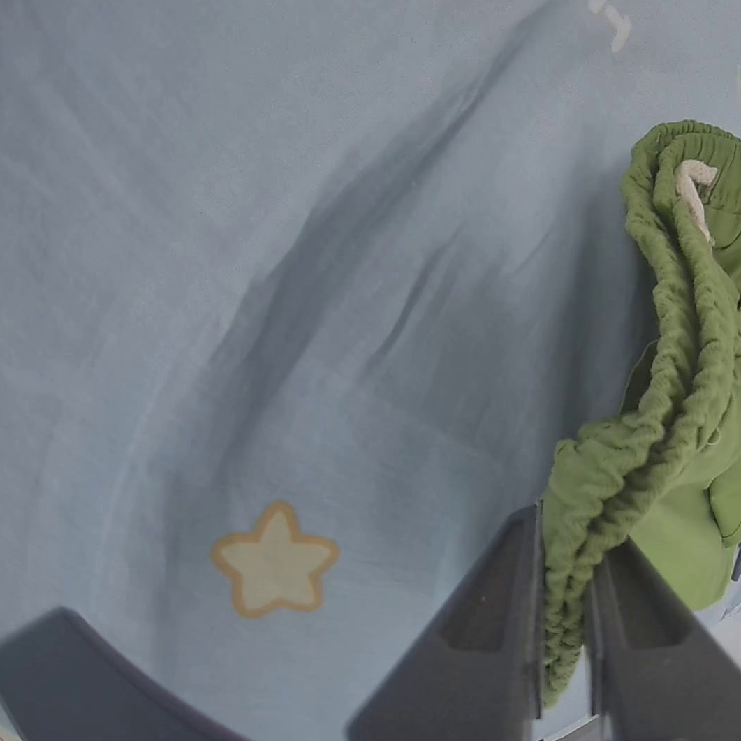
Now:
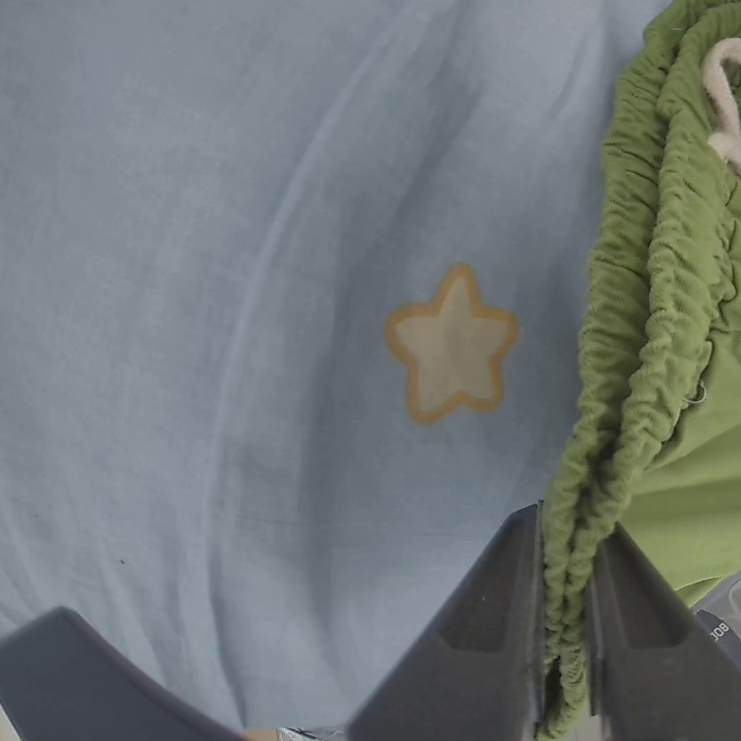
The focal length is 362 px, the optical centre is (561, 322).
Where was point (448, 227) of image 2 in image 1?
[270, 472]
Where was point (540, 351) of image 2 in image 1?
[363, 568]
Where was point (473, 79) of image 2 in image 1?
[306, 326]
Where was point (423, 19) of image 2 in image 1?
[258, 261]
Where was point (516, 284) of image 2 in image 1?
[338, 516]
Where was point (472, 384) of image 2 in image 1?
[293, 593]
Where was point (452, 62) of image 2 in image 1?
[285, 309]
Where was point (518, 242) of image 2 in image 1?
[342, 481]
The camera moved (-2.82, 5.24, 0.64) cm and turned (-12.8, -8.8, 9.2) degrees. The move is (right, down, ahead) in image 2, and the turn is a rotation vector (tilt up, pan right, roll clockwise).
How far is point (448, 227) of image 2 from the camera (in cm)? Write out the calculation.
Same point in image 1: (270, 472)
Lens distortion: too large to triangulate
Depth by eye ≈ 8.2 cm
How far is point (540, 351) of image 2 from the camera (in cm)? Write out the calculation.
Same point in image 1: (363, 568)
Lens distortion: too large to triangulate
Depth by eye ≈ 10.6 cm
